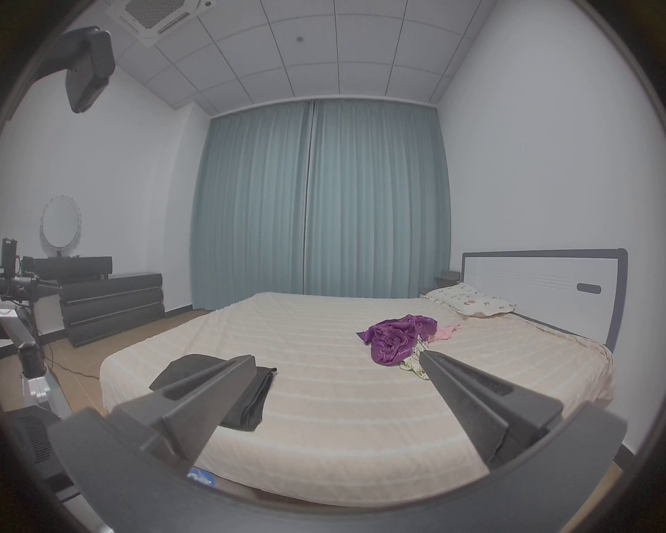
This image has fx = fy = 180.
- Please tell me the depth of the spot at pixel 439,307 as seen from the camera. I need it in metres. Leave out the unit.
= 1.23
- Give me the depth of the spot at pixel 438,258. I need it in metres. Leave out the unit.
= 1.91
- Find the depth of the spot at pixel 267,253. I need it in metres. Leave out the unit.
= 2.03
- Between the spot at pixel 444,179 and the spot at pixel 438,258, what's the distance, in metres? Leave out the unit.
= 0.96
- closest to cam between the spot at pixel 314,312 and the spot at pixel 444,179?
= spot at pixel 314,312
